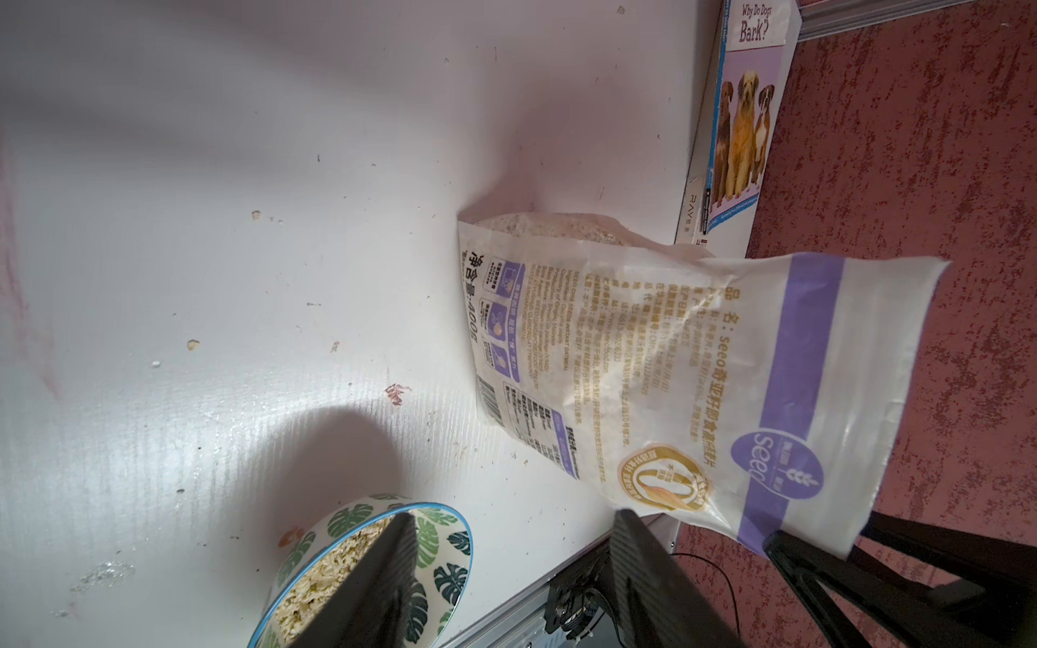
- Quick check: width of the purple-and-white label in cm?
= 12.2
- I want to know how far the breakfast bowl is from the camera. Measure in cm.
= 23.2
